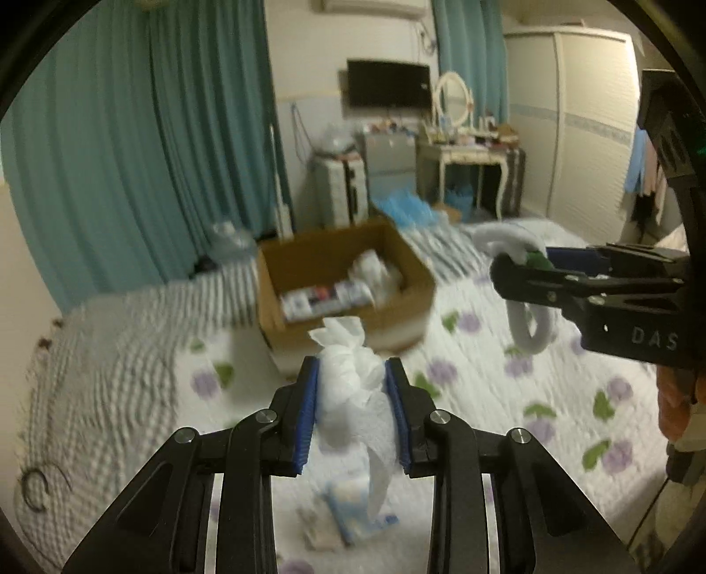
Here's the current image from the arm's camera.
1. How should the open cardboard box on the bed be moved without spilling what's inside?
Support it from underneath or by both sides and keep it level, since its top is open.
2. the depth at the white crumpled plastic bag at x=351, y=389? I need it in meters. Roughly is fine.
0.1
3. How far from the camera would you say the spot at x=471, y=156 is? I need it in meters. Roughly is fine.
1.8
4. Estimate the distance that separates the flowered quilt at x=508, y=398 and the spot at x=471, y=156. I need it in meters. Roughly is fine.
2.1
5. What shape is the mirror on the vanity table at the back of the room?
Oval
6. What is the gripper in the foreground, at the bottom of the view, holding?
A crumpled, soft white bundle
